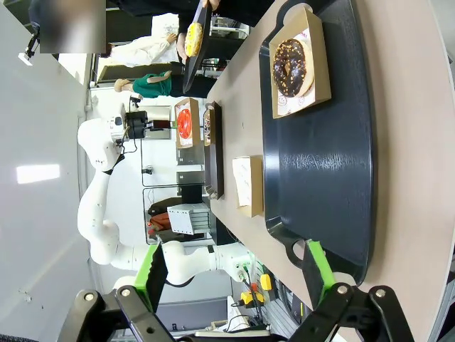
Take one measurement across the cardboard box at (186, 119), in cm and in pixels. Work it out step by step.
True size ≈ 14.6 cm
Edges: (186, 98), (188, 147)
Size in pixels = √((188 - 186)² + (147 - 98)²) = 49 px
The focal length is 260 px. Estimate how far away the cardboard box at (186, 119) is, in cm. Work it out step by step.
Depth = focal length · true size / size in pixels = 260 · 14.6 / 49 = 77.5 cm
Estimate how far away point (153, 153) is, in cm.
429.6
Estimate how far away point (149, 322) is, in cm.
7.5
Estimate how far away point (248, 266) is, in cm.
110.0
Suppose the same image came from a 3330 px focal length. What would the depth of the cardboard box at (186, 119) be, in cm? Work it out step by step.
Depth = focal length · true size / size in pixels = 3330 · 14.6 / 49 = 992.2 cm
